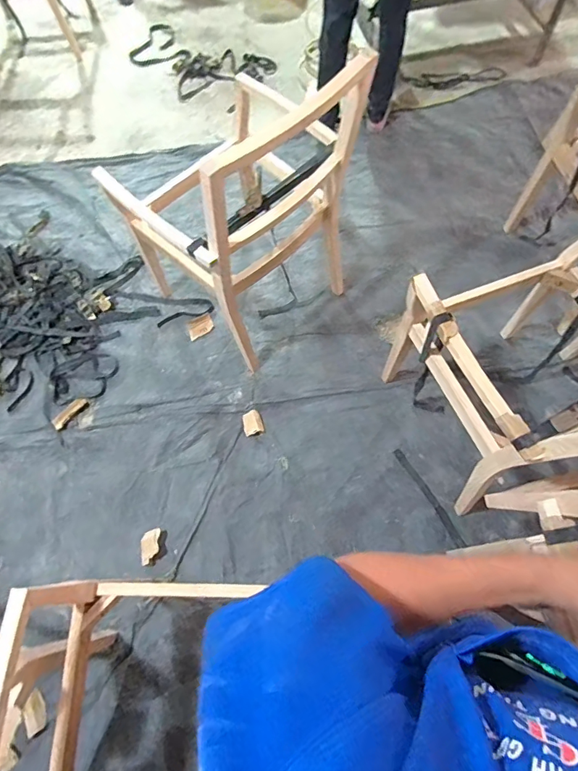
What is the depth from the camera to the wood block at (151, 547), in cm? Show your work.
Opposite edges: (152, 529), (148, 565)
Actual size across the line of sight ≈ 11.6 cm
Apparent size = √((152 - 148)² + (565 - 529)²) = 36 px
Focal length ≈ 450 px
Depth = focal length × actual size / apparent size = 450 × 11.6 / 36 = 145.0 cm
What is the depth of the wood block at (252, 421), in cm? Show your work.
Opposite edges: (250, 410), (257, 435)
Actual size across the line of sight ≈ 9.2 cm
Apparent size = √((257 - 250)² + (435 - 410)²) = 26 px
Depth = focal length × actual size / apparent size = 450 × 9.2 / 26 = 159.2 cm
